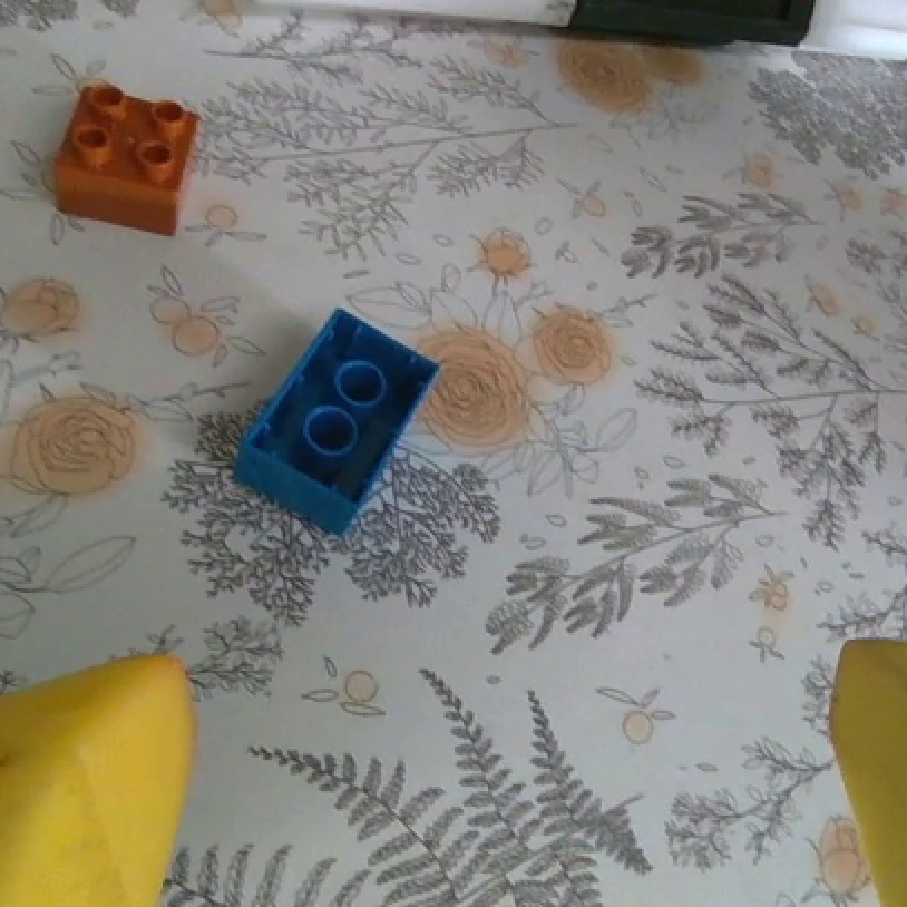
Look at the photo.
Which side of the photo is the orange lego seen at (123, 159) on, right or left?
left
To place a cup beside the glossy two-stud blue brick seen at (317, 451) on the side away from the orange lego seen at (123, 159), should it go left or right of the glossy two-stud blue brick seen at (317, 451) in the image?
right
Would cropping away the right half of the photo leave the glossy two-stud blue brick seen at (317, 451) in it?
yes
